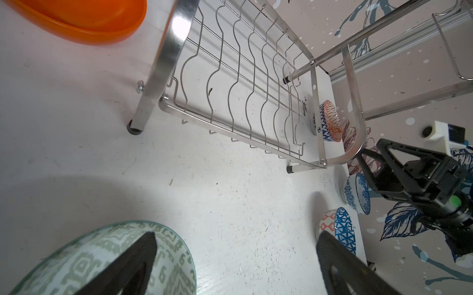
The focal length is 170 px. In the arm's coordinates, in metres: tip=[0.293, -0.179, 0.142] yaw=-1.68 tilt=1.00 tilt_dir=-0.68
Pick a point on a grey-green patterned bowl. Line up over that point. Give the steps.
Grey-green patterned bowl: at (73, 265)
Where the gripper would land: (158, 222)
Error right in the picture ≈ -0.066 m
Error up in the picture ≈ -0.026 m
Picture right, in the arm's axes = (cos(yaw), sin(yaw)) = (cos(-1.68), sin(-1.68)) = (-0.109, -0.994)
Picture up, in the arm's axes = (-sin(yaw), cos(yaw)) = (0.994, -0.109)
Move = error right × picture right + error up × picture up = -0.066 × (-0.109, -0.994) + (-0.026) × (0.994, -0.109) = (-0.019, 0.068) m
Goal = tip + move = (0.293, -0.179) + (-0.019, 0.068) = (0.274, -0.111) m
Distance to move = √((-0.019)² + 0.068²) = 0.071 m
Lined up before the move (within 0.02 m)? 0.071 ≥ 0.02, so no
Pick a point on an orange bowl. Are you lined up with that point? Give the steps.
Orange bowl: at (86, 22)
Where the gripper would land: (158, 222)
Error right in the picture ≈ -0.101 m
Error up in the picture ≈ 0.182 m
Picture right, in the arm's axes = (cos(yaw), sin(yaw)) = (cos(-1.68), sin(-1.68)) = (-0.109, -0.994)
Picture up, in the arm's axes = (-sin(yaw), cos(yaw)) = (0.994, -0.109)
Move = error right × picture right + error up × picture up = -0.101 × (-0.109, -0.994) + 0.182 × (0.994, -0.109) = (0.192, 0.081) m
Goal = tip + move = (0.293, -0.179) + (0.192, 0.081) = (0.485, -0.098) m
Distance to move = √(0.192² + 0.081²) = 0.208 m
Lined up (within 0.02 m)? 0.208 ≥ 0.02, so no
